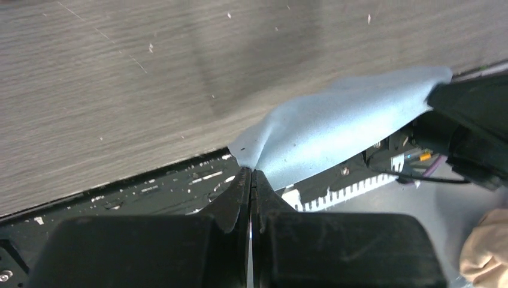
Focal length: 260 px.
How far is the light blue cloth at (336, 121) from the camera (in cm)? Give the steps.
Actual size: about 12.8 cm
Edges: (241, 165), (450, 70)
Apparent size = sqrt((450 - 241)^2 + (165 - 70)^2) = 230 px
Depth = focal length * actual size / apparent size = 260 * 12.8 / 230 = 14.5 cm
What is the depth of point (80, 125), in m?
0.24
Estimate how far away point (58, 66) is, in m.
0.22
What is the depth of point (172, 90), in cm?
25.2
